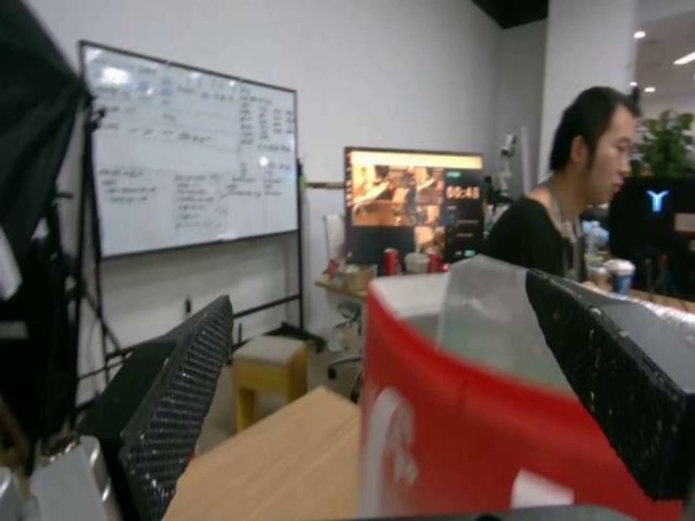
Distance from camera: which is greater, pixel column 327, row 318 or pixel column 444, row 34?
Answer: Pixel column 444, row 34.
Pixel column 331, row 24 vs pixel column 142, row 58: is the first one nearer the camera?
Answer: No.
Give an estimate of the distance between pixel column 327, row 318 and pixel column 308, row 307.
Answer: Approx. 0.20 metres.
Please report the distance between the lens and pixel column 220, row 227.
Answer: Approx. 2.52 metres.
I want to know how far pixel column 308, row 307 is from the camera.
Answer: Approx. 3.21 metres.
